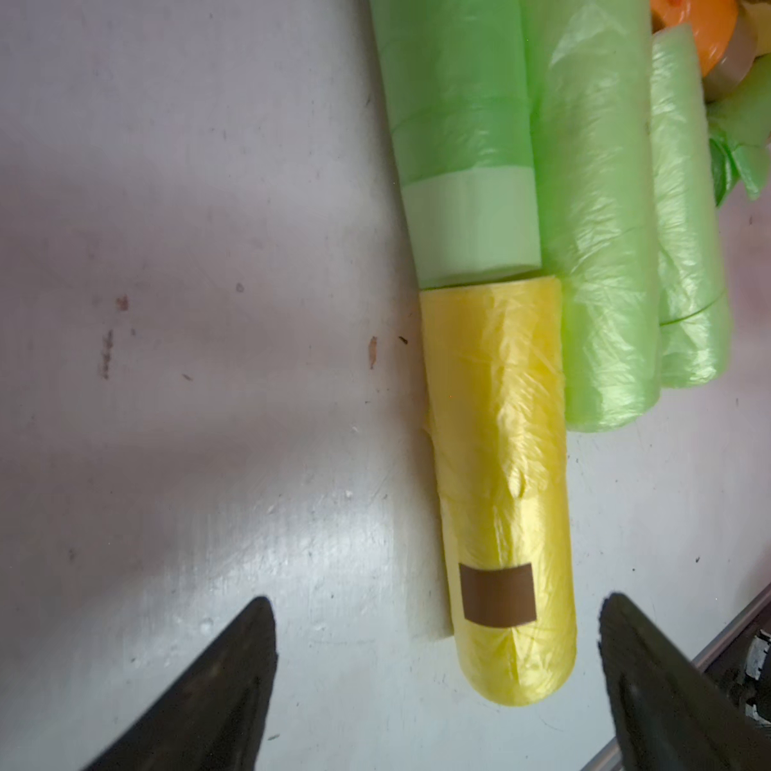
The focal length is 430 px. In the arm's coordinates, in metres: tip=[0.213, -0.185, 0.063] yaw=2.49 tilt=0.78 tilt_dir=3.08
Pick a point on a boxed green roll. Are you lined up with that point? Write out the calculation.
Boxed green roll: pixel (450, 44)
Going straight down, the gripper lands at: (330, 544)
Error right in the picture ≈ 0.019 m
Error up in the picture ≈ 0.130 m
Picture right, in the arm's axes = (cos(yaw), sin(yaw)) = (cos(2.49), sin(2.49)) = (-0.795, 0.606)
Picture up, in the arm's axes = (-sin(yaw), cos(yaw)) = (-0.606, -0.795)
Move = error right × picture right + error up × picture up = 0.019 × (-0.795, 0.606) + 0.130 × (-0.606, -0.795) = (-0.094, -0.092) m
Target = tip + move = (0.213, -0.185) + (-0.094, -0.092) = (0.119, -0.277) m
Distance to move = √((-0.094)² + (-0.092)²) = 0.132 m
Lined up (within 0.02 m)? 0.132 ≥ 0.02, so no
